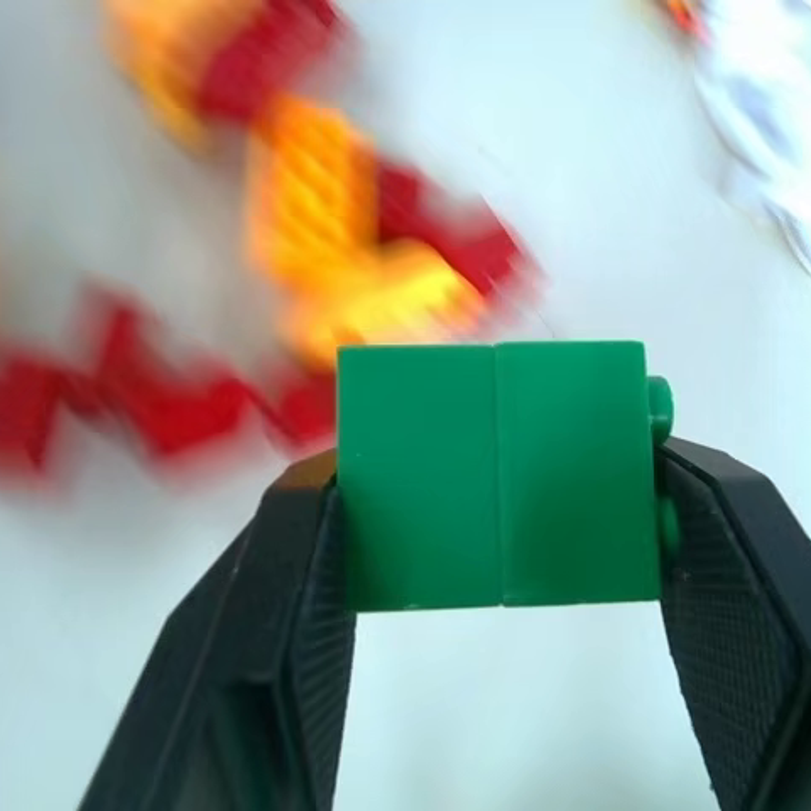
is the green block thinner than 10 centimeters across
Return a boolean. -> True
